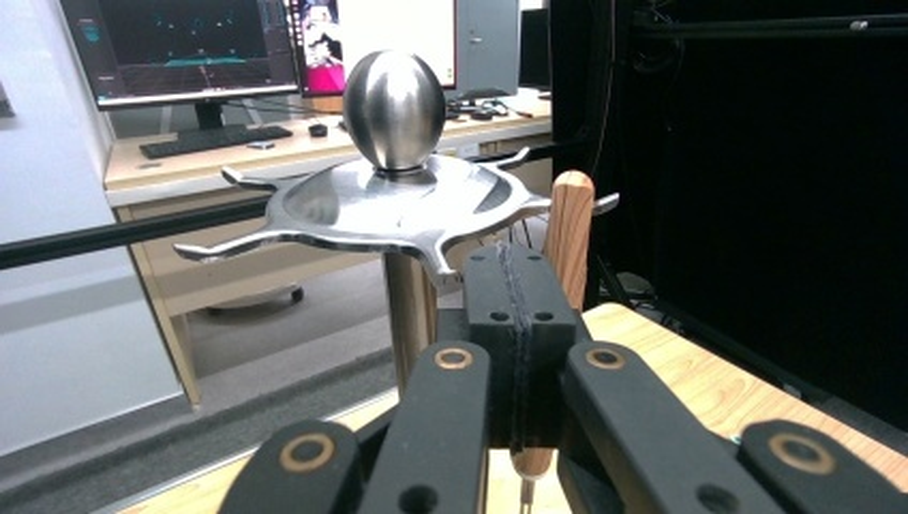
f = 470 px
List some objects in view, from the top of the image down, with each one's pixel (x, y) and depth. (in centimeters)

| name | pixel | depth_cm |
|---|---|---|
| black computer monitor | [333, 37] | 159.8 |
| black computer monitor | [206, 54] | 145.6 |
| black computer monitor | [534, 54] | 227.5 |
| black keyboard | [230, 135] | 148.6 |
| wooden desk | [138, 187] | 113.4 |
| wooden handled utensil | [572, 193] | 13.6 |
| wooden desk | [718, 392] | 60.6 |

